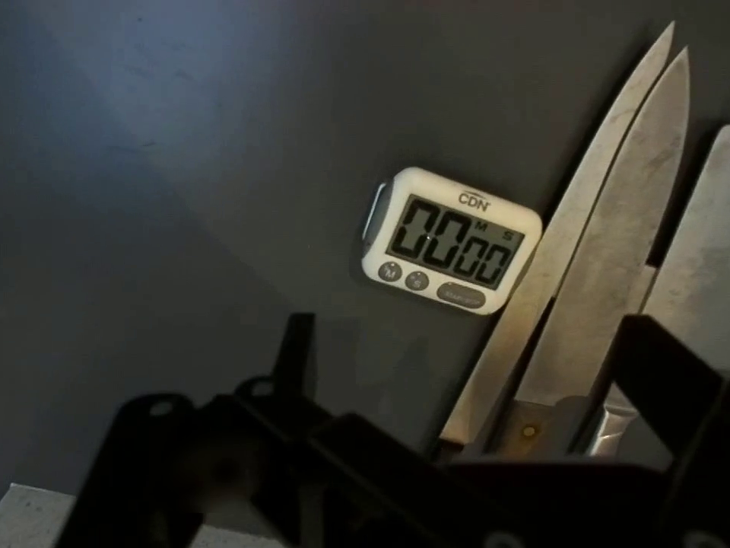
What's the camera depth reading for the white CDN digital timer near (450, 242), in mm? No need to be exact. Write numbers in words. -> two hundred eighty millimetres
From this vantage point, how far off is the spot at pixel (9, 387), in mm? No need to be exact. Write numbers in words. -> three hundred thirty-seven millimetres
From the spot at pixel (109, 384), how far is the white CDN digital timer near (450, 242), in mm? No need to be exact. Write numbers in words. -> two hundred twenty-three millimetres
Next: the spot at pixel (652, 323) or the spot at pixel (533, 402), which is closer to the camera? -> the spot at pixel (652, 323)
